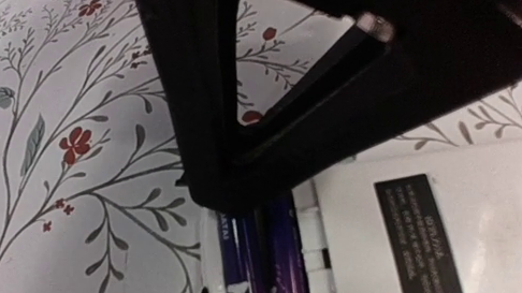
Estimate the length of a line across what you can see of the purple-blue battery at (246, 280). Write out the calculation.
Actual span ≈ 1.0 cm
Edge pixels: (226, 283), (264, 278)
Span in pixels = √((264 - 226)² + (283 - 278)²) = 38 px
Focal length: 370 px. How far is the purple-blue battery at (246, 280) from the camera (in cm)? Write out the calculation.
Distance from the camera = focal length × actual span / span in pixels = 370 × 1.0 / 38 = 9.7 cm
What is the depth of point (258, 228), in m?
0.099
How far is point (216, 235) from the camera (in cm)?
10.0
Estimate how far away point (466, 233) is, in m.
0.091
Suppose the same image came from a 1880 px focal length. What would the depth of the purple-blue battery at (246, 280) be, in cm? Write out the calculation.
Distance from the camera = focal length × actual span / span in pixels = 1880 × 1.0 / 38 = 49.5 cm
